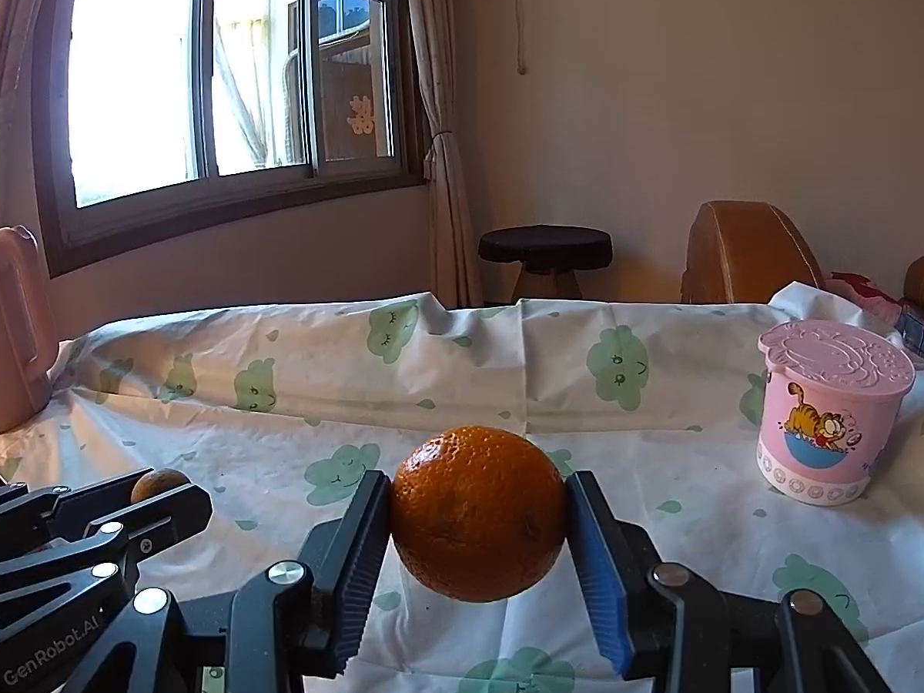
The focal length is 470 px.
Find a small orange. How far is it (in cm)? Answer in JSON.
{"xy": [479, 504], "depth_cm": 10.2}
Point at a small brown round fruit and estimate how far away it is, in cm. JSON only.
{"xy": [159, 480], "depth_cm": 14.7}
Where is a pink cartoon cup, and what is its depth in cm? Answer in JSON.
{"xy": [838, 379], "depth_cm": 19.2}
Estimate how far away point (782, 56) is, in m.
1.538
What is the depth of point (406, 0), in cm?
186.7
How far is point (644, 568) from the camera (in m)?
0.078
